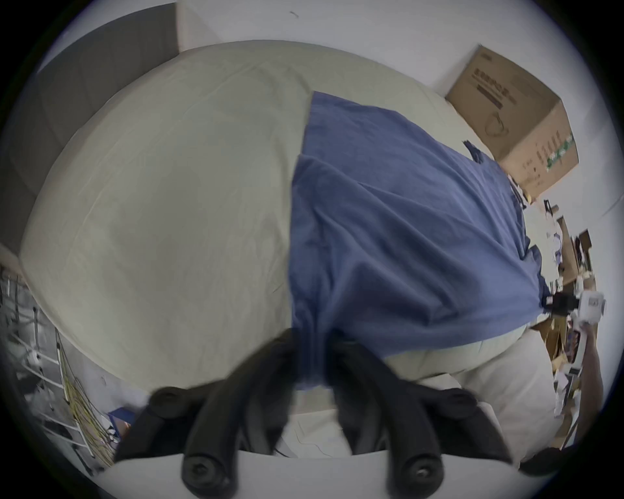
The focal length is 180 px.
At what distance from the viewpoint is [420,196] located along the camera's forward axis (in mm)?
194

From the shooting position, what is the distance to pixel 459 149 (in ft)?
0.978

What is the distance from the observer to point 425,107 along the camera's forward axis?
0.359 metres

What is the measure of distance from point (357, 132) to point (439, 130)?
275 millimetres

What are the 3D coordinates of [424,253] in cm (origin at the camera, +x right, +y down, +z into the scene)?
(11.3, 0.4, 16.5)

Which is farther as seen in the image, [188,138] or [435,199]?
[435,199]

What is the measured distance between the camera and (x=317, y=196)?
0.547ft

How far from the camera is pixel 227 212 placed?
144 mm

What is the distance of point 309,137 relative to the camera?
0.635 ft

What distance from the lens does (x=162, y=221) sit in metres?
0.129

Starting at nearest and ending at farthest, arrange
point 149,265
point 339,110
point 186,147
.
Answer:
point 149,265, point 186,147, point 339,110

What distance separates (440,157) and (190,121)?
384mm

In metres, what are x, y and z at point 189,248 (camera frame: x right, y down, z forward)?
(-0.100, -0.001, 0.130)

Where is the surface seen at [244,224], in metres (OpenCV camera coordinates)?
(-0.056, -0.021, 0.145)

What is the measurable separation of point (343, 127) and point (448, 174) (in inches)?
7.07

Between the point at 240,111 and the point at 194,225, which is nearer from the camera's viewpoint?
the point at 194,225

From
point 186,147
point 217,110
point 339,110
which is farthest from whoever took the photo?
point 339,110

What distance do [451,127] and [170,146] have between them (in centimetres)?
65.4

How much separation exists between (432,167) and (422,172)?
3.4 centimetres

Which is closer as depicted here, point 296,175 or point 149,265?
point 149,265

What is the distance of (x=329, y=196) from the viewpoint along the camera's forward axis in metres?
0.168

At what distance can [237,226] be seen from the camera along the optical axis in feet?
0.470

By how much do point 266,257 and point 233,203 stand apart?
0.056 m
